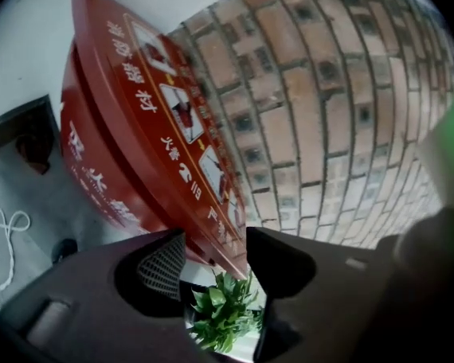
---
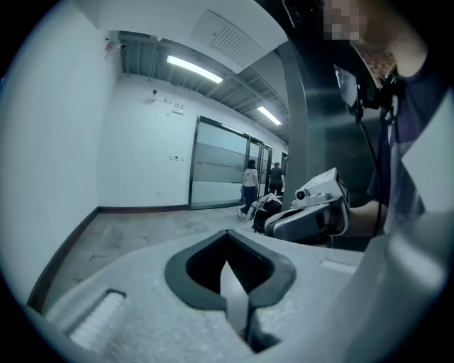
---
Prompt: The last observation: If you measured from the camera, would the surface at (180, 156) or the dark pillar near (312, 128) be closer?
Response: the dark pillar near (312, 128)

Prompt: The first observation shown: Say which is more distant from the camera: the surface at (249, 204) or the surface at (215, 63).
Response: the surface at (249, 204)

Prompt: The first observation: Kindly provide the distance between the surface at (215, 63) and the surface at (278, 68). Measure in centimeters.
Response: 11.0 centimetres

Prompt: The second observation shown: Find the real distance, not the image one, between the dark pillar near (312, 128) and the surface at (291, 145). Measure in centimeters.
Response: 18.6 centimetres

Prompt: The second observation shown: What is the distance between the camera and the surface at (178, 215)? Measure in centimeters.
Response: 226.2 centimetres

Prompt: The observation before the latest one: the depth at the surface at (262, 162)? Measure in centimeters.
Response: 25.5 centimetres

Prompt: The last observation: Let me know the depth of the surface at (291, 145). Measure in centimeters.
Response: 70.0 centimetres

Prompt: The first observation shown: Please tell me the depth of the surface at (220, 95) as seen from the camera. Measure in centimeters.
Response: 19.1 centimetres

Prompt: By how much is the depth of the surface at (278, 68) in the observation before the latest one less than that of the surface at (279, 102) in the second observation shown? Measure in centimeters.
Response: 228.7 centimetres

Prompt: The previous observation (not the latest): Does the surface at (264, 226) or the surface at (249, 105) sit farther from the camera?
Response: the surface at (264, 226)

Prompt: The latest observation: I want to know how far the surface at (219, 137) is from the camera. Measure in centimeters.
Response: 308.0 centimetres

